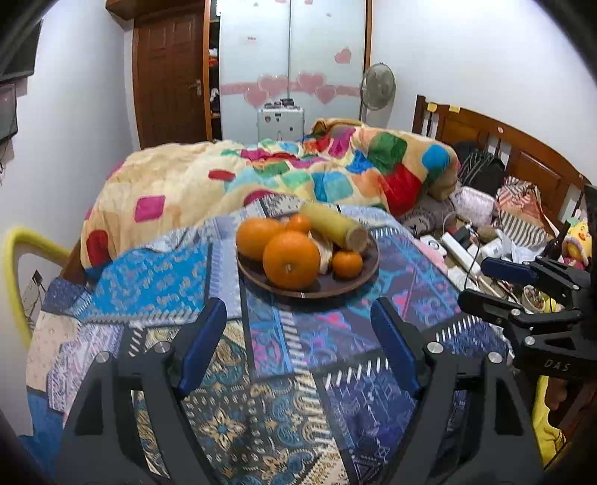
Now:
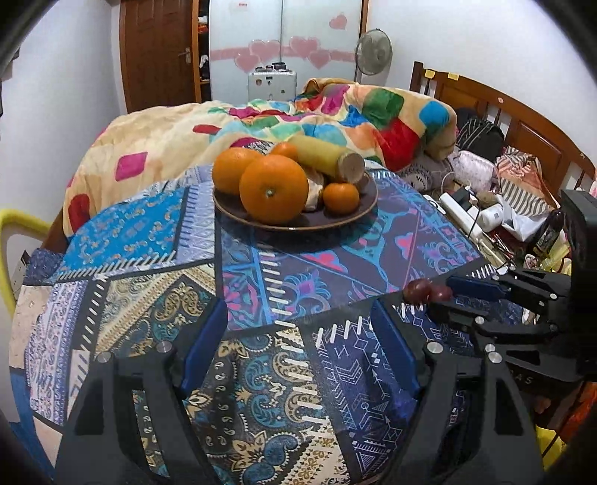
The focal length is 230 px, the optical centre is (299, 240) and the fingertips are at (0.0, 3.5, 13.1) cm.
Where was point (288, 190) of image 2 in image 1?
[303, 266]
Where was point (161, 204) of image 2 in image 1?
[187, 260]
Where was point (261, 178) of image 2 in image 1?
[281, 255]
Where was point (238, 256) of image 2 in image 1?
[262, 315]
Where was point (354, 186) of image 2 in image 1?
[359, 255]
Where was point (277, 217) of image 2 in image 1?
[294, 286]
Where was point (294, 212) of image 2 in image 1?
[308, 283]
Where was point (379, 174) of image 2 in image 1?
[382, 232]
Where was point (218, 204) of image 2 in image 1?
[242, 267]
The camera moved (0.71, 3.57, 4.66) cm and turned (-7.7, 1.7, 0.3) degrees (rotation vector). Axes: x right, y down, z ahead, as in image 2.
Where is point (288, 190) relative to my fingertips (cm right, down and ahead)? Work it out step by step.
In image 1: (303, 266)
Lens distortion: small
With the camera's turn undone = (303, 266) rotated by (7.7, -1.7, -0.3) degrees = (296, 235)
Disparity in y = 235 − 190 = 45 px
Pixels from centre = 235 − 240 = -5 px
Depth = (focal length × move down − pixels from centre × move ahead) / disparity = (230 × 3.57 − (-5) × 4.66) / 45 = (821.1 − (-23.3)) / 45 = 844.4 / 45 = 18.8 cm
Right of the camera = (x − centre x) × depth / focal length = (288 − 299) × 18.8 / 230 = -0.9 cm
Down from the camera = (y − centre y) × depth / focal length = (190 − 240) × 18.8 / 230 = -4.1 cm
From the fingertips = (right, down, depth) − fingertips = (-0.9, -4.1, 18.8) − (0.0, 3.5, 13.1) = (-0.9, -7.6, 5.7) cm
Between the fingers? no
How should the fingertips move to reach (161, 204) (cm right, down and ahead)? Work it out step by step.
In image 1: (187, 260)
Lens distortion: too large to triangulate
Depth by eye ≈ 26.1 cm
Right of the camera ≈ -18.2 cm
Down from the camera ≈ -4.7 cm
From the fingertips = (right, down, depth) − fingertips = (-18.2, -4.7, 26.1) − (0.0, 3.5, 13.1) = (-18.2, -8.2, 13.0) cm
Between the fingers? no
